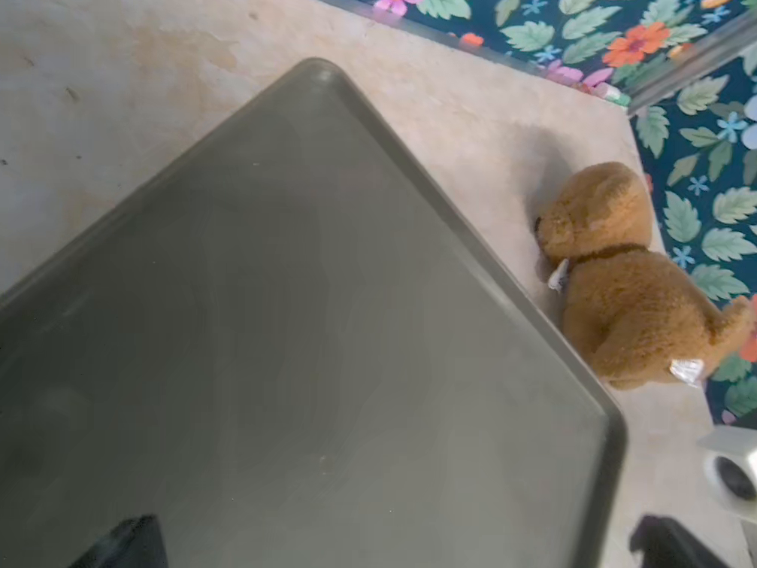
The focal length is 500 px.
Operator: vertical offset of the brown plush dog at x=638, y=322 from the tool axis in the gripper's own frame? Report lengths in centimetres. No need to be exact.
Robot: 18 down
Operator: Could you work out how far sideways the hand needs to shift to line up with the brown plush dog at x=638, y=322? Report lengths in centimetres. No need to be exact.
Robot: 22 to the right
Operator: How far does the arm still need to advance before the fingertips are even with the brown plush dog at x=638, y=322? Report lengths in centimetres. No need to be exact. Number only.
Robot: 34
